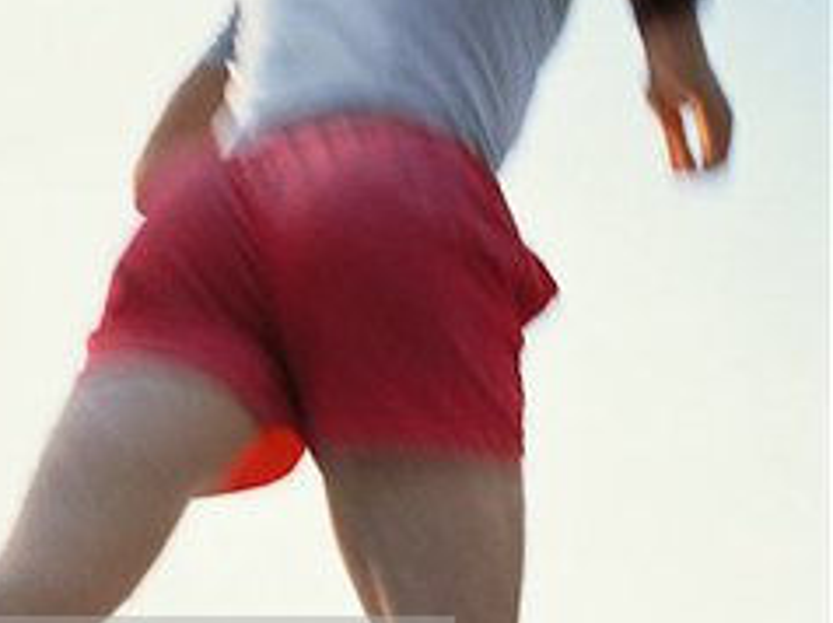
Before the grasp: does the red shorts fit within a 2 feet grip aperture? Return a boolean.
True
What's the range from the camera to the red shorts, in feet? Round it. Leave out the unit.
6
